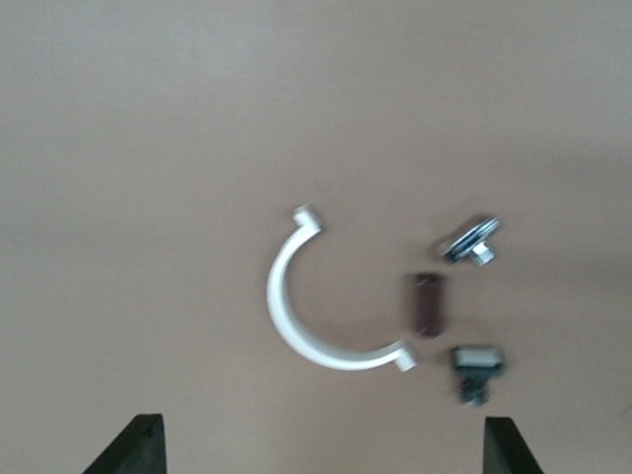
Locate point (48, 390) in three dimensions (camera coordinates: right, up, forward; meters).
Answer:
(-0.306, -0.177, 0.642)

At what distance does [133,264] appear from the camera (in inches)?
23.07

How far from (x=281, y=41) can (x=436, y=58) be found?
14.4cm

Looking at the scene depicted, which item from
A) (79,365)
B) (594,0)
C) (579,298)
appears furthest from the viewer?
(79,365)

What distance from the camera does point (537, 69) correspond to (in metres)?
0.482

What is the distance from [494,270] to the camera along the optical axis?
53.6 centimetres

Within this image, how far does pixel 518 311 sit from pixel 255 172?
302mm

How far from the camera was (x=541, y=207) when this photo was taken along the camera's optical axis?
0.513 m

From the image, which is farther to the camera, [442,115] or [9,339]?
[9,339]

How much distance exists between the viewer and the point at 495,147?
0.505 m

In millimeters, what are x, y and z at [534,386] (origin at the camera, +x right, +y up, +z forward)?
(235, -161, 563)

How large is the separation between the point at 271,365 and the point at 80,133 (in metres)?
0.309

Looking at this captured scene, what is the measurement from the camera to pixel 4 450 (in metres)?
0.672

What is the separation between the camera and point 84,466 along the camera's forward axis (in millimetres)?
665

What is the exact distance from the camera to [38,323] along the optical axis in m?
0.620

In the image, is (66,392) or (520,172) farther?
(66,392)

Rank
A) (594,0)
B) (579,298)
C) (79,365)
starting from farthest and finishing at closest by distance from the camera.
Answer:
(79,365)
(579,298)
(594,0)

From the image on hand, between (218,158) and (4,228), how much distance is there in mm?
247

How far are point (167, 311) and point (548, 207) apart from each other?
410 millimetres

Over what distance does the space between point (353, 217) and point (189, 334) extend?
223 millimetres

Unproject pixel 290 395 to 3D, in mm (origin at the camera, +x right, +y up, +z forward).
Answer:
(-28, -175, 604)

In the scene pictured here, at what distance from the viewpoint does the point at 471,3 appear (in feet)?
1.559
